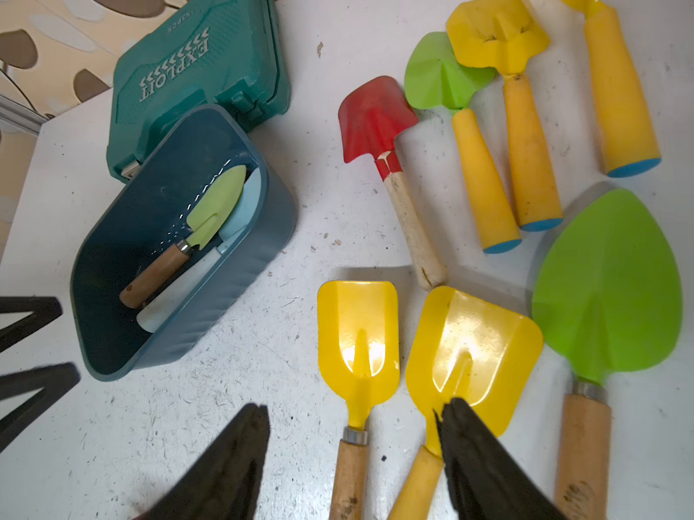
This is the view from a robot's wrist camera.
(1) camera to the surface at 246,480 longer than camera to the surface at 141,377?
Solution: no
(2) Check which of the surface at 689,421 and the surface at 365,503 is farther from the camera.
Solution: the surface at 365,503
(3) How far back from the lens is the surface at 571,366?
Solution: 184mm
